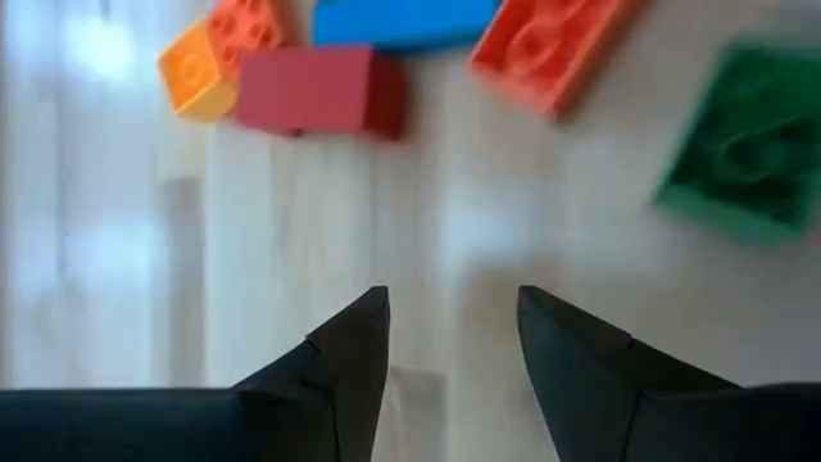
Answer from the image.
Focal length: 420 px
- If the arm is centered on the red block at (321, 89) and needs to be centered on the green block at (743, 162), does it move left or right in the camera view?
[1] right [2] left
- [1] right
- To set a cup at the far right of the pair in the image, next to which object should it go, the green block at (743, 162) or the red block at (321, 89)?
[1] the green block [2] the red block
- [1] the green block
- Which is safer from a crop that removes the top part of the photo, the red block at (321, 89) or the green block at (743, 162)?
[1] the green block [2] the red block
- [1] the green block
